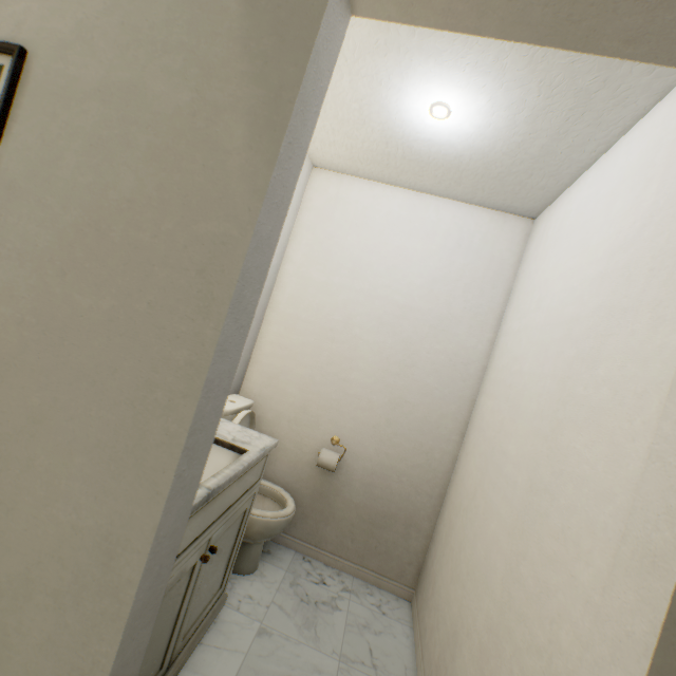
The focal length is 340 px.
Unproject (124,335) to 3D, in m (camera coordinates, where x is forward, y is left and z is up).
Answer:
(0.66, 0.41, 0.01)

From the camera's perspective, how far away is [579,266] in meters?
1.32

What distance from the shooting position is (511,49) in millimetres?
1114

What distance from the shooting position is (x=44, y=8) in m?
0.73

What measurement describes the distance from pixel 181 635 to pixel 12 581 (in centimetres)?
84

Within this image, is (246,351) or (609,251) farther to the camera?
(246,351)

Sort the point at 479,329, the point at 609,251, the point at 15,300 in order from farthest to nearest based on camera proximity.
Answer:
the point at 479,329
the point at 609,251
the point at 15,300

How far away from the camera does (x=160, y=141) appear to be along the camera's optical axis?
2.18 ft

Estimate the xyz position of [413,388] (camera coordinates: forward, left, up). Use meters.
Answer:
(2.17, -0.49, -0.32)

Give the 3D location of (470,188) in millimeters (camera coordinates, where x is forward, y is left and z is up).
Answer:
(1996, -783, 883)

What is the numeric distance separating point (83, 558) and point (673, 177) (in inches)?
66.3

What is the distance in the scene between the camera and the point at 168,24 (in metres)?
0.68

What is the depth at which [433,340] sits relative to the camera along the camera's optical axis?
7.12ft

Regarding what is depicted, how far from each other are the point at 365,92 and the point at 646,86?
1008 mm

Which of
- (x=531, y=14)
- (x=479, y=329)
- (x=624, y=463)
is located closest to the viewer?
(x=531, y=14)

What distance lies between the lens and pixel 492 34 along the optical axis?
686 mm

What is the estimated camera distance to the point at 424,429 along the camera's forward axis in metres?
2.15

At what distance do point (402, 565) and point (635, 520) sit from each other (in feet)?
6.22

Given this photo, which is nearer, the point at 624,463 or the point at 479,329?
the point at 624,463

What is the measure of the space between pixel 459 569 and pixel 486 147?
6.43 ft

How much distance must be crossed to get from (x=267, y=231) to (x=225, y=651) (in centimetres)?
176

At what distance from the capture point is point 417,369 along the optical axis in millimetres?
2176

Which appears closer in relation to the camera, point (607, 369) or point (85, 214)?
point (85, 214)
